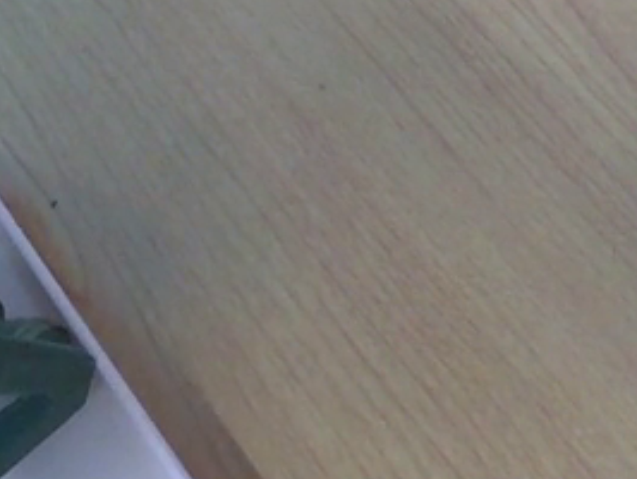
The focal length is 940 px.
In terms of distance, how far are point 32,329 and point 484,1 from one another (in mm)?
154

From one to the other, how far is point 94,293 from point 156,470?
55 millimetres

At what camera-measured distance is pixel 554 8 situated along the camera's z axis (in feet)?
0.876

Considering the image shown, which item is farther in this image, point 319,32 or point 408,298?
point 319,32

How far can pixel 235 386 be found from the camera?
0.802 ft

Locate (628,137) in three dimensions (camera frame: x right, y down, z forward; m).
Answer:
(0.084, -0.028, 0.244)

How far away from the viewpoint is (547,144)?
25.0cm

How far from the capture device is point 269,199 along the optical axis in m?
0.265

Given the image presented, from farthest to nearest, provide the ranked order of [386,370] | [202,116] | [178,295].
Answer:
[202,116] → [178,295] → [386,370]

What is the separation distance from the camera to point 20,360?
0.698 feet

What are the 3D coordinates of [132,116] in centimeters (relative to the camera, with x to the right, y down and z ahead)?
(-5.3, -3.6, 28.8)

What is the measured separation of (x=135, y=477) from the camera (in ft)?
0.782

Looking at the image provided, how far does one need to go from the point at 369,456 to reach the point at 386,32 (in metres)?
0.124

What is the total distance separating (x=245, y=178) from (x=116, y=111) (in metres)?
0.049

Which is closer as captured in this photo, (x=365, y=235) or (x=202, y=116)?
(x=365, y=235)

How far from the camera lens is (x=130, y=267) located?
267 mm

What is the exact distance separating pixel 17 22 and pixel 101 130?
5.5 centimetres

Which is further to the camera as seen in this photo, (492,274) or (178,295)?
(178,295)

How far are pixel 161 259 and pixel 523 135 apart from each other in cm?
10.4

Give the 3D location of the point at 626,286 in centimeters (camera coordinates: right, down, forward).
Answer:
(7.7, 1.2, 22.8)

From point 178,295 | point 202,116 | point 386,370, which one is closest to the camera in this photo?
point 386,370

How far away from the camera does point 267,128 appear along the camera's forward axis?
0.275 metres

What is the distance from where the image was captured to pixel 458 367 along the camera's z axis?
231 millimetres
